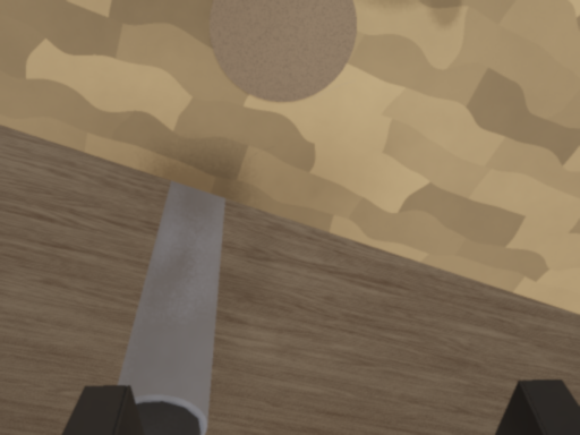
Which direction, left or right, aligns the end effector with pixel (67, 70)?
Answer:
left
how far is the hand from the coaster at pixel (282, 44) at the finger tips
Answer:
233 millimeters
What about pixel (410, 19), within 600 millimeters of the jaw tips?
Answer:
yes
For alignment with pixel (144, 102), what lateral step should the arm take?
Answer:
93 millimeters left
Report the depth value at pixel (67, 70).
Answer:
299 millimeters
Looking at this photo, what's the depth of pixel (144, 102)?
Answer:
313 millimeters
